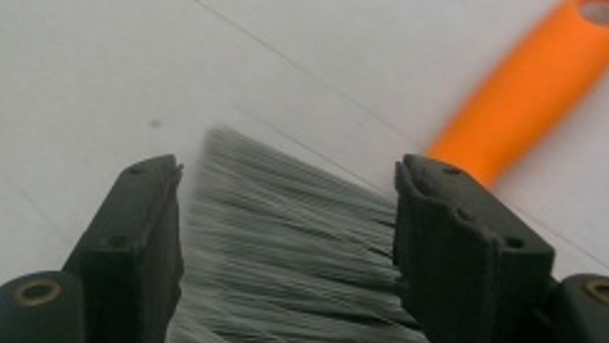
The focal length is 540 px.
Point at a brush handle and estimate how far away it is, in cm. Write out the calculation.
Position in the image: (550, 70)
Opposite edges: (520, 46), (578, 100)
Span in pixels = sqrt((578 - 520)**2 + (100 - 46)**2) = 79 px
Actual span ~ 2.4 cm
Distance from the camera = focal length * actual span / span in pixels = 540 * 2.4 / 79 = 16.4 cm
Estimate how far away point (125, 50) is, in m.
0.192
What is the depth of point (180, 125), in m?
0.174
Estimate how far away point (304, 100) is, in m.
0.175
